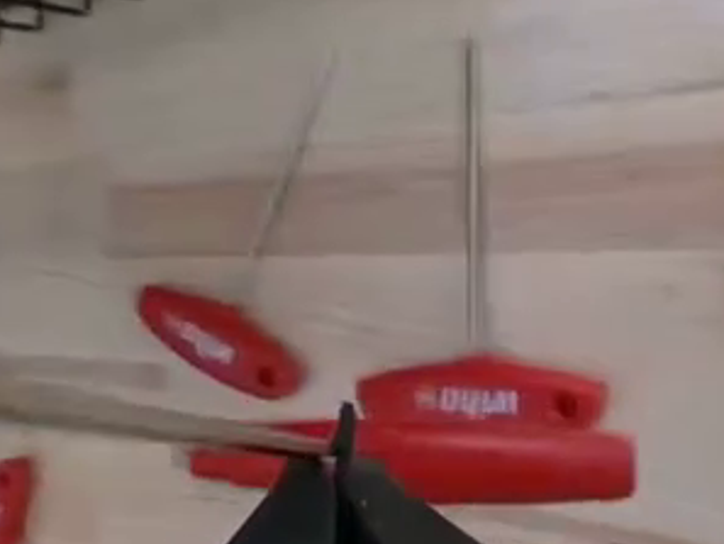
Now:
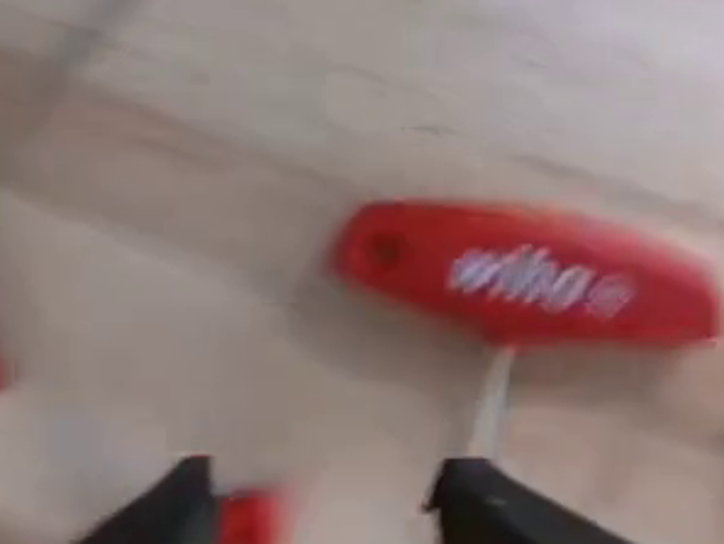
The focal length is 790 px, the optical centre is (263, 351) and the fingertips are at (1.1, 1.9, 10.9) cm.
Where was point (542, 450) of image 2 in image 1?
[676, 288]
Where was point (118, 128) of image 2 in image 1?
[329, 193]
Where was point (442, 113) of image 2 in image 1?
[517, 97]
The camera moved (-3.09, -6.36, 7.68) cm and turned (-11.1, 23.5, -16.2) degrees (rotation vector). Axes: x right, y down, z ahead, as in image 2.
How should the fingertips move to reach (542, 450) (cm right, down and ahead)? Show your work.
Match in image 1: (676, 288)
Lens distortion: small
With the camera's turn undone = (676, 288) rotated by (11.1, -23.5, 16.2) degrees = (348, 211)
Parallax in y = 211 - 450 = -239 px
Pixels from centre = 211 - 351 = -140 px
Depth = (focal length * move down - pixels from centre * move ahead) / parallax = (790 * (-6.36) - (-140) * 7.68) / (-239) = (-5024.4 - (-1075.2)) / (-239) = -3949.2 / (-239) = 16.5 cm
Right of the camera = (x - centre x) * depth / focal length = (542 - 263) * 16.5 / 790 = 5.8 cm
Down from the camera = (y - centre y) * depth / focal length = (450 - 351) * 16.5 / 790 = 2.1 cm
Offset = (right, down, depth) - fingertips = (5.8, 2.1, 16.5) - (1.1, 1.9, 10.9) = (4.7, 0.2, 5.6) cm
If I closed now, would that point be between the fingertips? no
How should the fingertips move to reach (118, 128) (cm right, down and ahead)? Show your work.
Match in image 1: (329, 193)
Lens distortion: small
With the camera's turn undone = (329, 193) rotated by (11.1, -23.5, 16.2) degrees = (64, -6)
Parallax in y = -6 - 128 = -134 px
Pixels from centre = -6 - 351 = -357 px
Depth = (focal length * move down - pixels from centre * move ahead) / parallax = (790 * (-6.36) - (-357) * 7.68) / (-134) = (-5024.4 - (-2741.76)) / (-134) = -2282.64 / (-134) = 17.0 cm
Right of the camera = (x - centre x) * depth / focal length = (118 - 263) * 17.0 / 790 = -3.1 cm
Down from the camera = (y - centre y) * depth / focal length = (128 - 351) * 17.0 / 790 = -4.8 cm
Offset = (right, down, depth) - fingertips = (-3.1, -4.8, 17.0) - (1.1, 1.9, 10.9) = (-4.2, -6.7, 6.1) cm
If I closed now, would that point be between the fingertips? no
